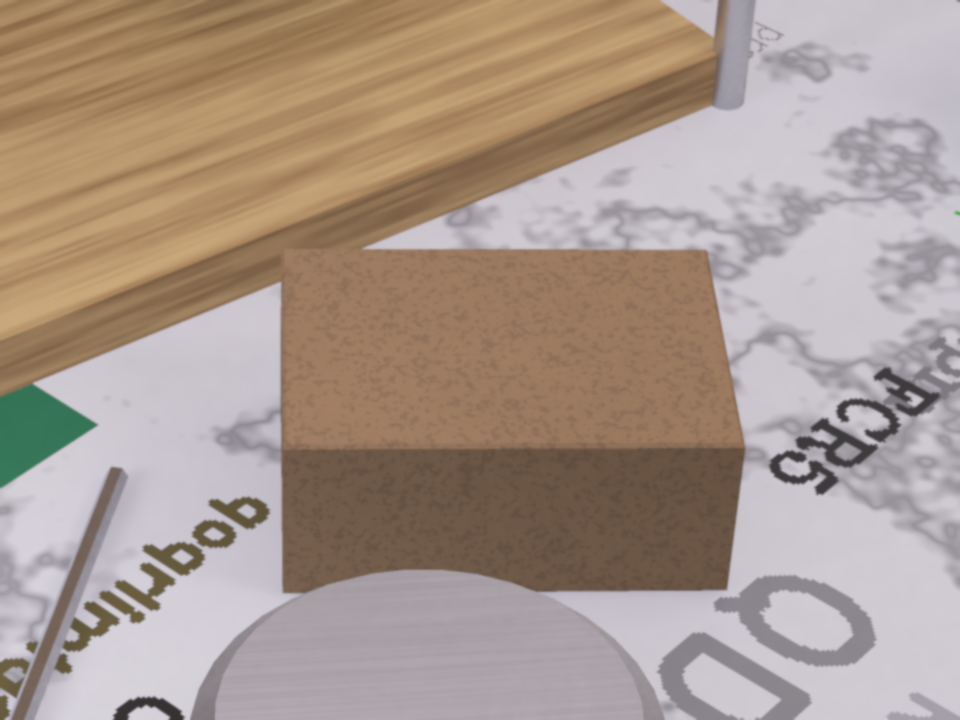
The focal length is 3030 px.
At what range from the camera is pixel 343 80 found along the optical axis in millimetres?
772

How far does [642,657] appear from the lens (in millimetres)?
635

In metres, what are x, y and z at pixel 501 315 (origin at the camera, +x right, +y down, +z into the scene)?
(0.005, -0.010, 0.656)

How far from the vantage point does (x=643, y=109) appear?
2.567ft

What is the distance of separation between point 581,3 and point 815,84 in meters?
0.066

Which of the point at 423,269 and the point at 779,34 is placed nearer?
the point at 423,269

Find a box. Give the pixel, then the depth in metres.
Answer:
(507, 418), 0.629 metres

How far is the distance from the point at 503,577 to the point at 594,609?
0.021m

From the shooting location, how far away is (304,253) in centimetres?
67.0

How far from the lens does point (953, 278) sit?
744mm

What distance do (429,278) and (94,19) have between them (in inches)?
6.64

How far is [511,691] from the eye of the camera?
1.541 feet

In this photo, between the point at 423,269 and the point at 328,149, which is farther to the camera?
the point at 328,149

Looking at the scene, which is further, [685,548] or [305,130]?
[305,130]

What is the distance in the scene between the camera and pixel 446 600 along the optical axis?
1.591 feet

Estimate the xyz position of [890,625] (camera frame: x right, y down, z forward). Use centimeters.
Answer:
(8.7, 5.7, 64.6)

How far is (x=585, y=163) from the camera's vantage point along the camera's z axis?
0.776 metres

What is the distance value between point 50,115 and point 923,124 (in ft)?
0.746
